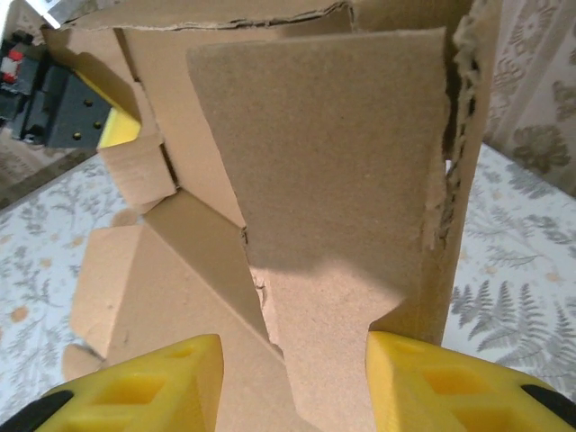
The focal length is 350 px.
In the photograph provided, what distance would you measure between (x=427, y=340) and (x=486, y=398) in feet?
0.09

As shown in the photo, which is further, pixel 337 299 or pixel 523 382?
pixel 337 299

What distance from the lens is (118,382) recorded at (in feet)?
0.23

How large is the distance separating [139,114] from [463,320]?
1.174ft

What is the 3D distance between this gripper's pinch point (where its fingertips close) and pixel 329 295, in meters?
0.02

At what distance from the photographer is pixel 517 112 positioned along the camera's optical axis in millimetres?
413

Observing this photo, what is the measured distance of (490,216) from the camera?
40.5 centimetres

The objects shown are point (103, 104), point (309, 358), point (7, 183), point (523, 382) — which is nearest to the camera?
point (523, 382)

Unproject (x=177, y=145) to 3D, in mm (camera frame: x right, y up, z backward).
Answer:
(-95, 59, -294)

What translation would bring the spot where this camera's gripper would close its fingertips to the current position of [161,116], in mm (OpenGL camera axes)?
(-107, 117, -193)

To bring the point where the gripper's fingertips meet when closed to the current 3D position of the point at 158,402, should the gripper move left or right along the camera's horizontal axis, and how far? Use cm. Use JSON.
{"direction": "left", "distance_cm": 2.4}

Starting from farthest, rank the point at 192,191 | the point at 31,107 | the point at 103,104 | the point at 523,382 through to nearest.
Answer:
the point at 192,191
the point at 103,104
the point at 31,107
the point at 523,382

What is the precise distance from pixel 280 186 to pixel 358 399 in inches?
3.17

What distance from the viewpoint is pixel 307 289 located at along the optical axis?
9.8 centimetres

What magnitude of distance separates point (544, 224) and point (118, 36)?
0.45 m

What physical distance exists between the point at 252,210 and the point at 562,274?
40.1 cm

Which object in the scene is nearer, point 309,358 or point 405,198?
point 405,198

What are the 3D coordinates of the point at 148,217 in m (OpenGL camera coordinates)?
(-0.136, -0.002, -0.336)

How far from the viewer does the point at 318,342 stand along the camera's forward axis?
11.0cm

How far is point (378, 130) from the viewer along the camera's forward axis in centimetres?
6.2

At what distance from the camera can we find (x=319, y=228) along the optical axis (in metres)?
0.08

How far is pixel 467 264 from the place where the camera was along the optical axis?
0.38 metres

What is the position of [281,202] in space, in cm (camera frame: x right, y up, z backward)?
(-0.2, 0.3, -8.4)

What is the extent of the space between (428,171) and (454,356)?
41 millimetres

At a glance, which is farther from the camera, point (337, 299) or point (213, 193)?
point (213, 193)

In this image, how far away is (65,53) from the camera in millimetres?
242

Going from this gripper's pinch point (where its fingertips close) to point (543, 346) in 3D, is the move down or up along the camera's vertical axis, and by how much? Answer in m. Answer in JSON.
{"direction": "down", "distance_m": 0.088}
